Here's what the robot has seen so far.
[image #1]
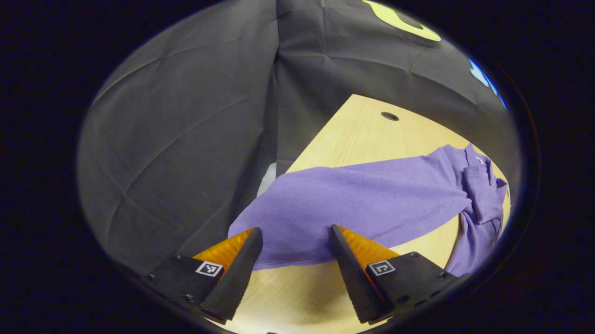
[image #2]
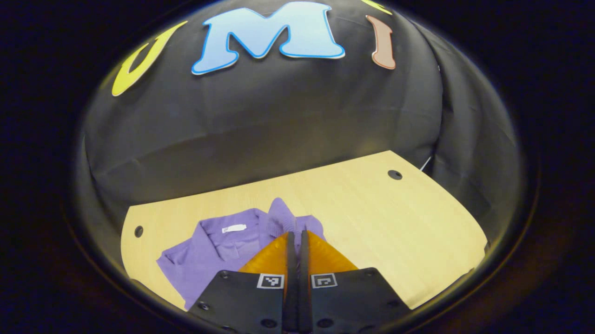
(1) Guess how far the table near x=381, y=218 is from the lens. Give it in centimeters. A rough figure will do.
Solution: 29 cm.
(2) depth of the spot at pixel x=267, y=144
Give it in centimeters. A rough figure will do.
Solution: 41 cm.
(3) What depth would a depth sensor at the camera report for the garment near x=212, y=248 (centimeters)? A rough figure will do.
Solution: 24 cm.
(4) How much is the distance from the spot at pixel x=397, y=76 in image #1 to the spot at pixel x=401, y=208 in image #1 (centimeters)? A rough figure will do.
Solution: 59 cm.
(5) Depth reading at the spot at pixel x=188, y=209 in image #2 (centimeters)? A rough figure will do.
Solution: 36 cm.
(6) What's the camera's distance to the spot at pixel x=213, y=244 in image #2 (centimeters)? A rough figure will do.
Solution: 25 cm.
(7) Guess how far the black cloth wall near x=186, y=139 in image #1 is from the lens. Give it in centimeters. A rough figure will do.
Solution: 42 cm.
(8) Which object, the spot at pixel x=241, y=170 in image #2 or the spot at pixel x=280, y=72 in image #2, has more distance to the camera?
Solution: The spot at pixel x=241, y=170 in image #2.
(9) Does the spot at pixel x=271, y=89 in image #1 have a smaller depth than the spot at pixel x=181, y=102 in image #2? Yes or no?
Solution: No.
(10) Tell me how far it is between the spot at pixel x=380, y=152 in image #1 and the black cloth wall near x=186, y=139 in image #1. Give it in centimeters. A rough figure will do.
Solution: 60 cm.
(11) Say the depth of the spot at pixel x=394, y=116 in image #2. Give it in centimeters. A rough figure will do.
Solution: 46 cm.
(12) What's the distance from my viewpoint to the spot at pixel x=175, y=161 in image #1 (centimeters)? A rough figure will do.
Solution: 40 cm.
